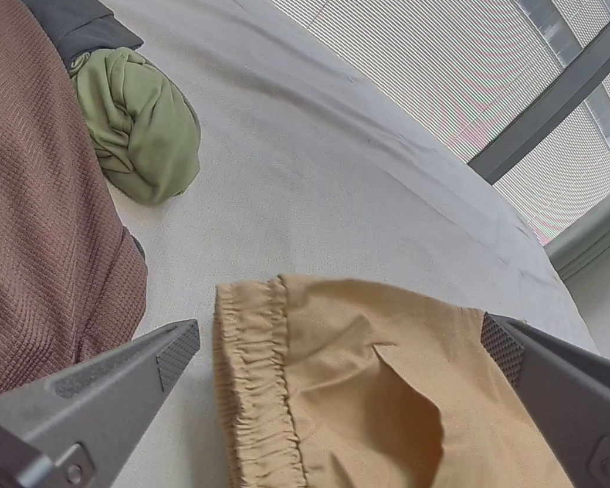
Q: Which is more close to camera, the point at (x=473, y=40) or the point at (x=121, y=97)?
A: the point at (x=121, y=97)
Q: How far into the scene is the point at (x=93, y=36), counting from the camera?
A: 164mm
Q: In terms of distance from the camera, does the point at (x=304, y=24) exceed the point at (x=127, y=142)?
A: yes
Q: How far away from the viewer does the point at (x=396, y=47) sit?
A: 965mm
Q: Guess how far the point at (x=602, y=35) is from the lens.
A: 757mm
